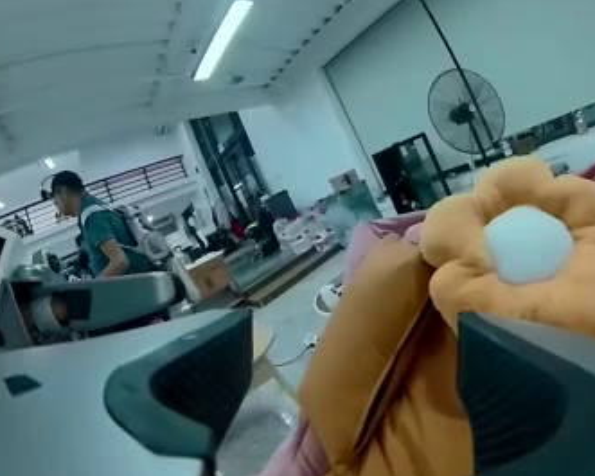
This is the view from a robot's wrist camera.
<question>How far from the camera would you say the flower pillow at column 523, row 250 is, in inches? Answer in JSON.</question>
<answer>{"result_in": 11.0}</answer>
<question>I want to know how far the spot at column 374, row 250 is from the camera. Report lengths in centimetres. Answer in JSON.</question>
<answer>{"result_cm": 51.5}</answer>
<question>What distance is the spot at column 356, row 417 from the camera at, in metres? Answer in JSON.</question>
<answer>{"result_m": 0.363}</answer>
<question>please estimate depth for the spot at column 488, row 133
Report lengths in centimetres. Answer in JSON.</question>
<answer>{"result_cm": 189.0}</answer>
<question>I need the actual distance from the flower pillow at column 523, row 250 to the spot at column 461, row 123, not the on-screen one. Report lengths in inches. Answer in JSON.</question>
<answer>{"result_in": 90.4}</answer>
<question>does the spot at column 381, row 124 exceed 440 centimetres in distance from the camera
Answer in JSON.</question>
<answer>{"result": false}</answer>
